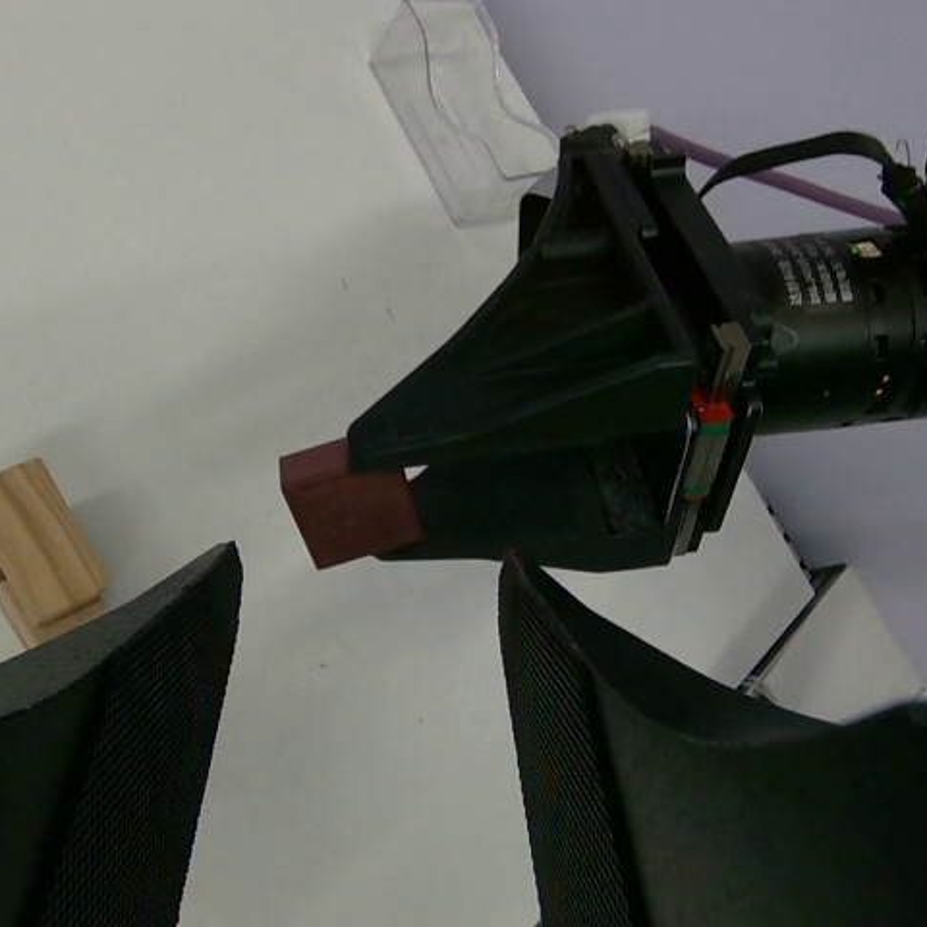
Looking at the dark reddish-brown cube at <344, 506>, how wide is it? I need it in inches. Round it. Close to 1 inch.
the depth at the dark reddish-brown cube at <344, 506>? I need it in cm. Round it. Estimated at 19 centimetres.
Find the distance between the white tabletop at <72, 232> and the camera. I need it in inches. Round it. Estimated at 17 inches.
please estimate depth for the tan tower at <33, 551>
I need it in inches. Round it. About 11 inches from the camera.
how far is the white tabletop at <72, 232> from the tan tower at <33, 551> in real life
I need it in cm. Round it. Close to 22 centimetres.
